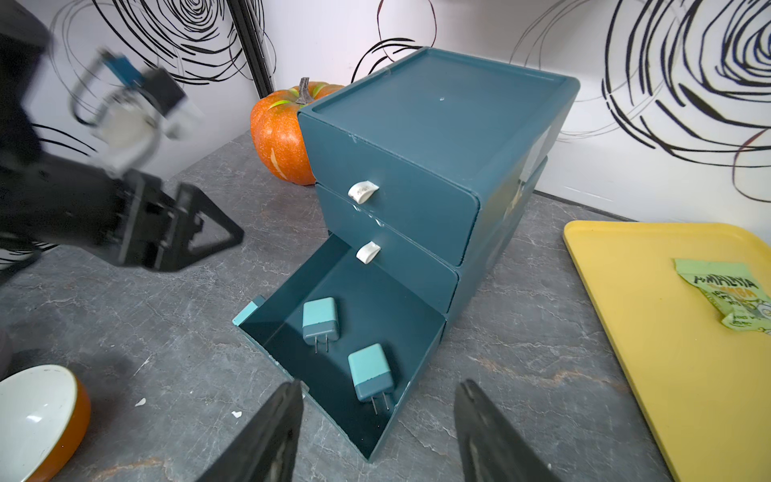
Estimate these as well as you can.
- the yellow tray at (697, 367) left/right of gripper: Right.
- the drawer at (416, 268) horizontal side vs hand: Right.
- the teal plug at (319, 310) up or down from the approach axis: Down.
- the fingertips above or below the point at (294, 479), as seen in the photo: Above.
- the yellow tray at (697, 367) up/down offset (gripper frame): 16.6cm down.
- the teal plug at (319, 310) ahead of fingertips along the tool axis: 20.1cm.
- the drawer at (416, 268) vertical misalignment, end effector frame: 5.2cm down.
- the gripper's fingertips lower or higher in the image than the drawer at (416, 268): Lower.
